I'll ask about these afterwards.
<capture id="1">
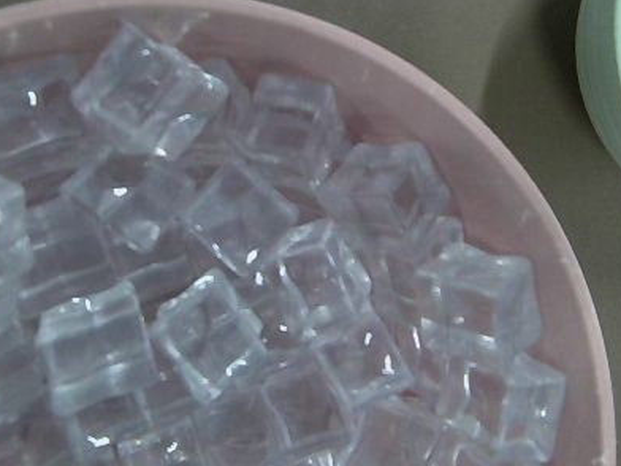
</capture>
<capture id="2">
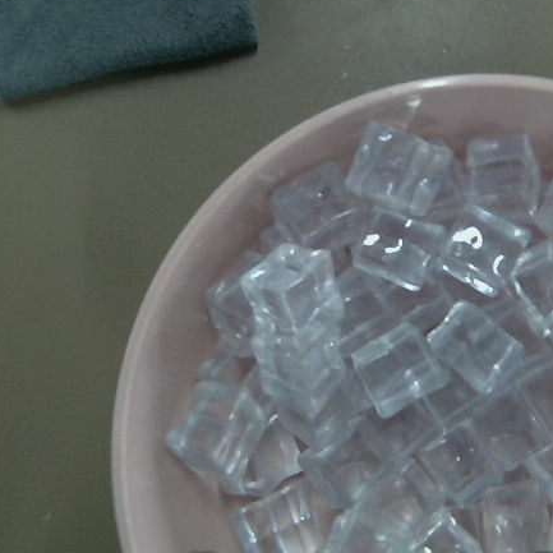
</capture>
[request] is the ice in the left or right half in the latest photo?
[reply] right
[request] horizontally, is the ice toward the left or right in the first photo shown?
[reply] left
